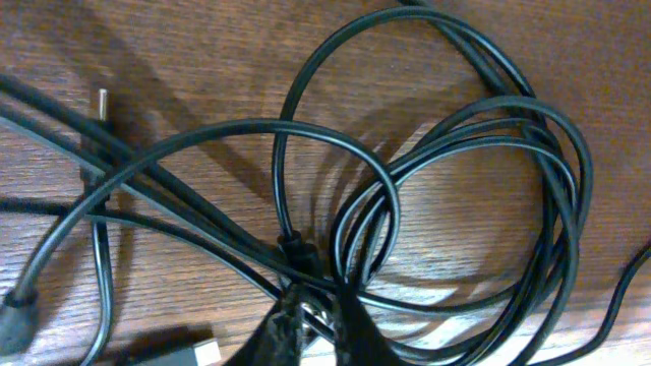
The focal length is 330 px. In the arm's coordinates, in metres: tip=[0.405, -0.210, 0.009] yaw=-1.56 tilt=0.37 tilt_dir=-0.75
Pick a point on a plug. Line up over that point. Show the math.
Plug: at (18, 314)
Spot straight below the gripper: (317, 288)
Gap right in the image ~ -0.083 m
Gap up in the image ~ -0.002 m
Image right, in the arm's axes = (cos(yaw), sin(yaw)) = (cos(-1.56), sin(-1.56)) = (0.011, -1.000)
Image up, in the arm's axes = (-sin(yaw), cos(yaw)) = (1.000, 0.011)
Move = gap right * image right + gap up * image up = -0.083 * (0.011, -1.000) + (-0.002) * (1.000, 0.011) = (-0.003, 0.083) m
Goal = tip + move = (0.405, -0.210) + (-0.003, 0.083) = (0.402, -0.127) m
Length of the move = sqrt((-0.003)**2 + 0.083**2) = 0.083 m
Lined up already (within 0.02 m)? 0.083 >= 0.02, so no
